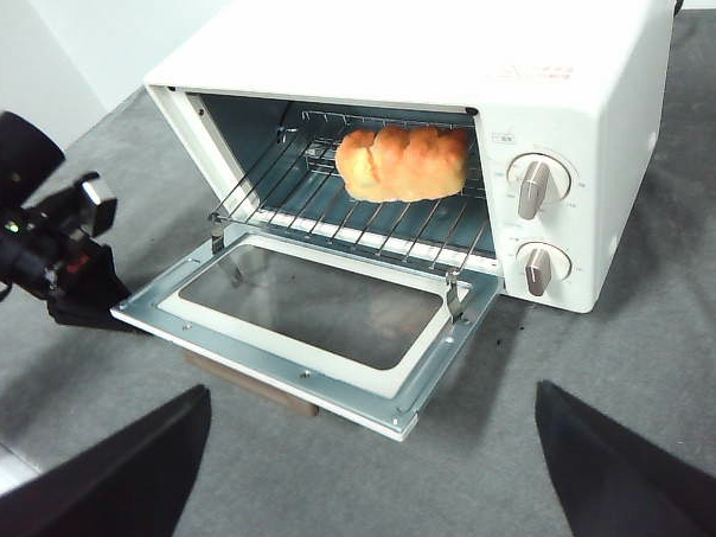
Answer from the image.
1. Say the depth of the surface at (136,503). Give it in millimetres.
92mm
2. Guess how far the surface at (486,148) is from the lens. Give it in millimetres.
313mm
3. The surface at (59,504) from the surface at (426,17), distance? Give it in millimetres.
368mm
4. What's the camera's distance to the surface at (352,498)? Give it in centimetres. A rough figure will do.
38cm
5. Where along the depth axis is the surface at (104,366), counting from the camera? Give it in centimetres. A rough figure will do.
53cm
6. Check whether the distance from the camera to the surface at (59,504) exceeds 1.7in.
yes
